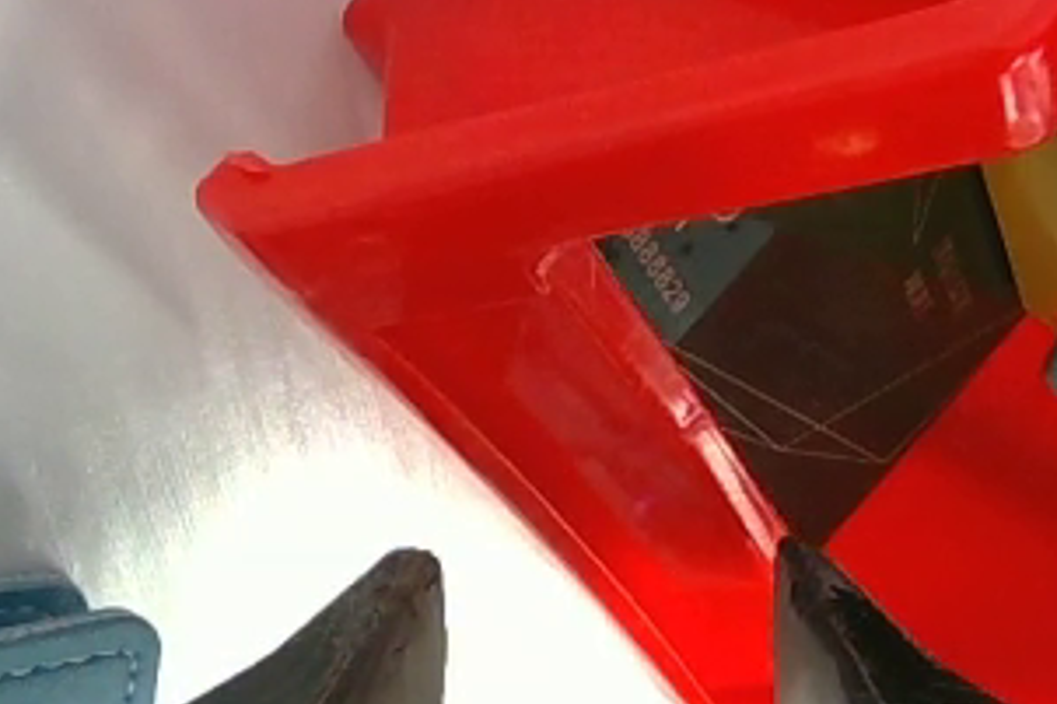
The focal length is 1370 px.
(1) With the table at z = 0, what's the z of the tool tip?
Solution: ~3.6 cm
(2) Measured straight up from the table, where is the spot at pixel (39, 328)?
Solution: ~0.0 cm
